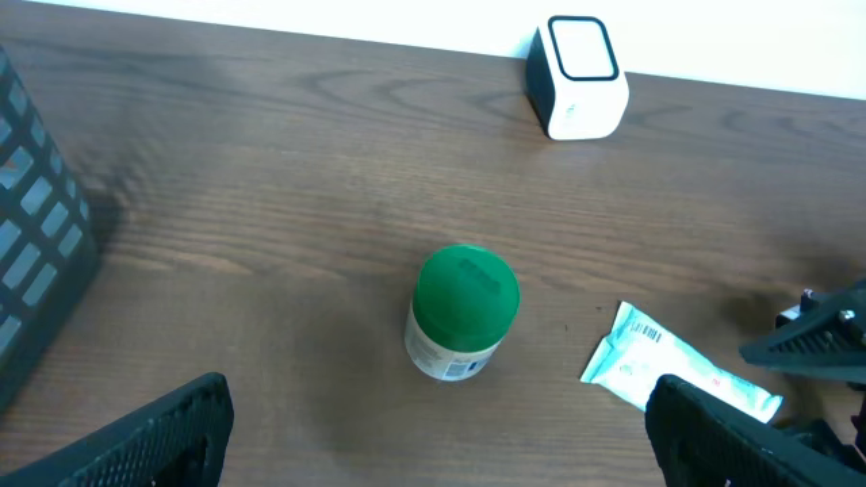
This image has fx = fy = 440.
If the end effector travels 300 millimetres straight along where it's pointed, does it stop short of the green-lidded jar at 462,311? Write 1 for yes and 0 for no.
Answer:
0
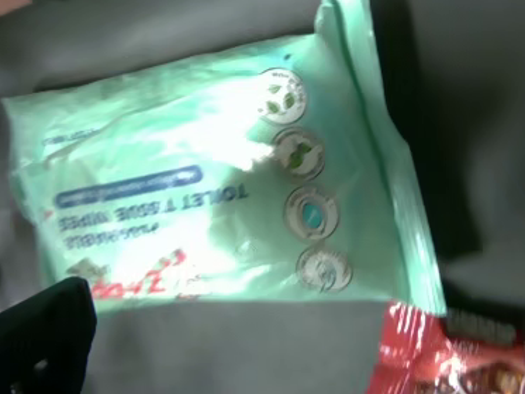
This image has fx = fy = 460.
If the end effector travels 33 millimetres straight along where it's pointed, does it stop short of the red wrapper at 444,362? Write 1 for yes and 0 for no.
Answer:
0
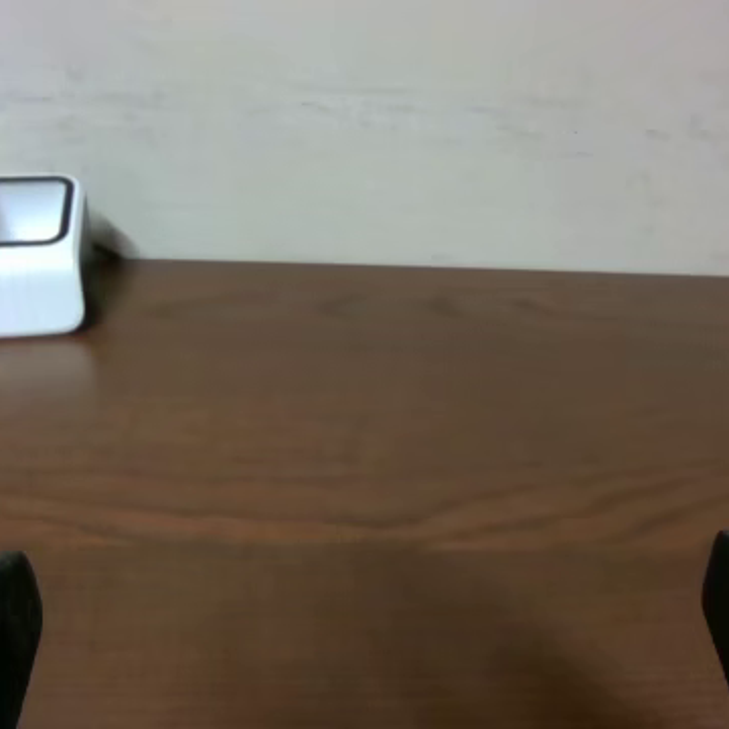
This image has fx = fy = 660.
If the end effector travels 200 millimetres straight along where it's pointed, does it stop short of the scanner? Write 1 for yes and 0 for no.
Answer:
1
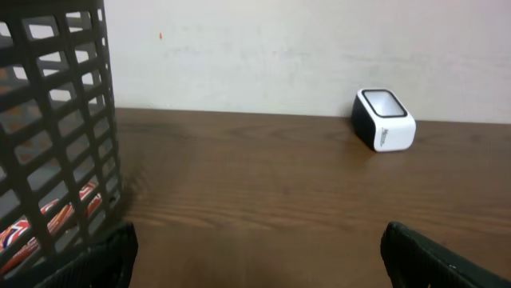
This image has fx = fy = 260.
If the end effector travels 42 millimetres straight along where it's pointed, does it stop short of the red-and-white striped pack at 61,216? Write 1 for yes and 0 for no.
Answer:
1
